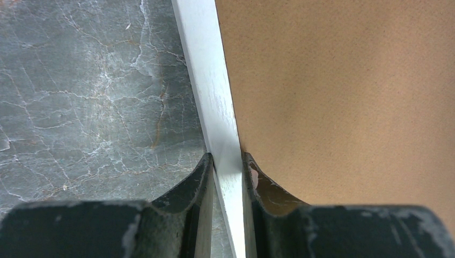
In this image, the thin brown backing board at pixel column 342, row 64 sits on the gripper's right.
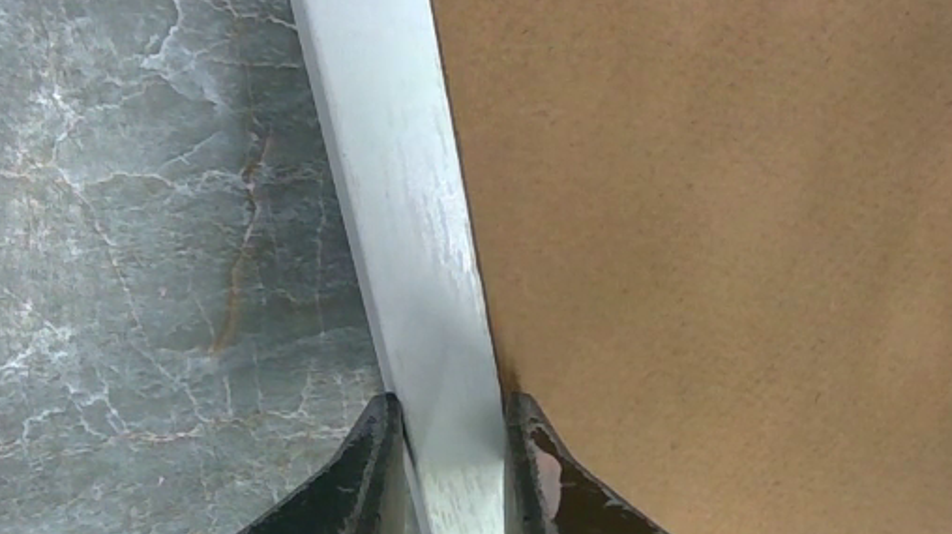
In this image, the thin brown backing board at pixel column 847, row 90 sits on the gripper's right.
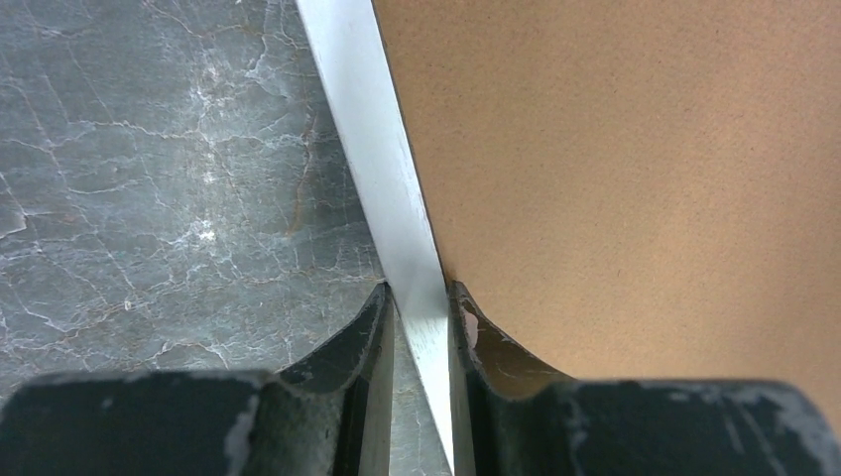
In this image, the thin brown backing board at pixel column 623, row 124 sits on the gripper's right.
